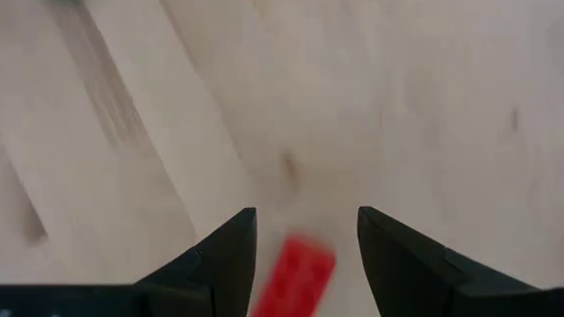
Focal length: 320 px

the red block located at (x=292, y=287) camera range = 184 millimetres
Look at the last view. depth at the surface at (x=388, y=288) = 83 millimetres
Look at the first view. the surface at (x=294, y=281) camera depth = 184 millimetres
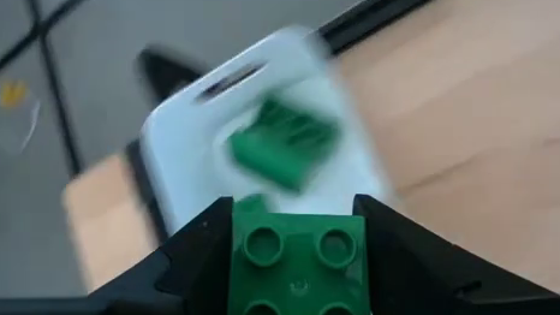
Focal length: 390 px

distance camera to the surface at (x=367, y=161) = 305 millimetres
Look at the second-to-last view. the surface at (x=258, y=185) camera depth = 191 millimetres
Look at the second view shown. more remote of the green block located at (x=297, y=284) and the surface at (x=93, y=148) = the surface at (x=93, y=148)
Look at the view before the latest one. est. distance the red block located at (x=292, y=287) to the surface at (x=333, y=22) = 155 millimetres
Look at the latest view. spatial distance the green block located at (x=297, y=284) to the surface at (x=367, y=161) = 227 millimetres
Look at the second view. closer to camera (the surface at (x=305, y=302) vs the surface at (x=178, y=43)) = the surface at (x=305, y=302)
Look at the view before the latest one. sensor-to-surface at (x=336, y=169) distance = 188 millimetres
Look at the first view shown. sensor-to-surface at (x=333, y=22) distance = 188 millimetres
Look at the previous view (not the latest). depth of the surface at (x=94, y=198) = 198 millimetres
